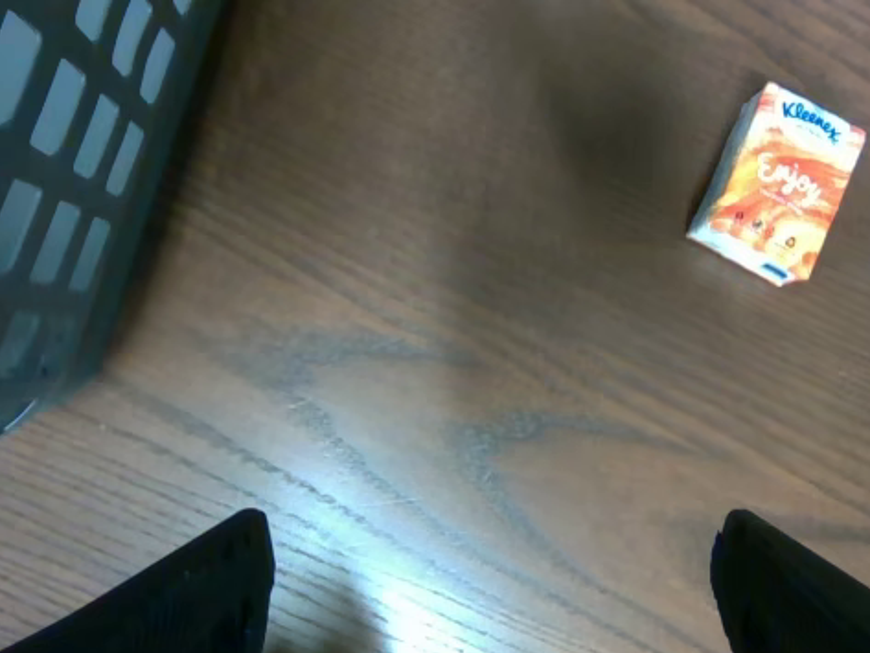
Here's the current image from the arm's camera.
At full length, the orange Kleenex tissue pack @ column 793, row 146 measures close to 0.08 m.
To grasp the orange Kleenex tissue pack @ column 793, row 146, the gripper must open about 0.05 m.
The orange Kleenex tissue pack @ column 793, row 146 has a depth from the camera of 0.25 m.
